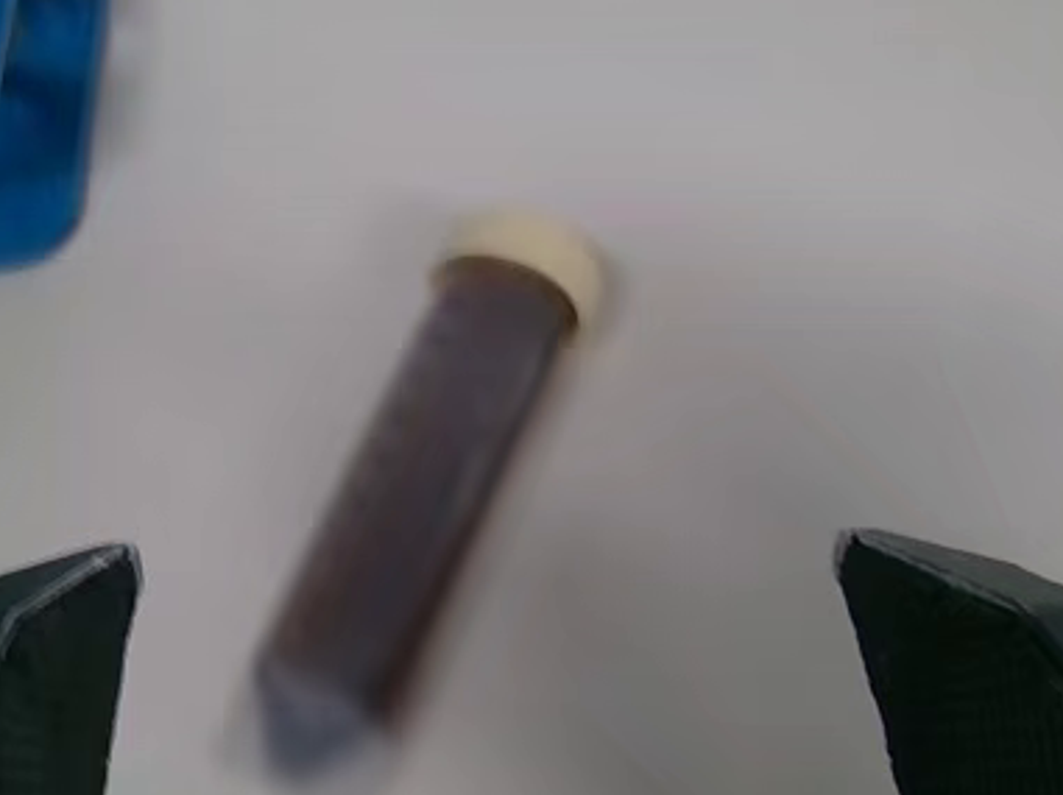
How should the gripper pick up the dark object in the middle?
gently, across its middle
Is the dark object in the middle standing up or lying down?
lying down
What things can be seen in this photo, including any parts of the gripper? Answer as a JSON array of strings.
["dark brown tube with a cream end", "blue object at the edge", "two black gripper fingers", "pale grey surface"]
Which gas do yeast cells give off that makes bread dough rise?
carbon dioxide
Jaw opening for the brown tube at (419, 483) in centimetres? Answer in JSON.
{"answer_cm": 2.8}
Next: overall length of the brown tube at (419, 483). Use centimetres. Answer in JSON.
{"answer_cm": 11.8}
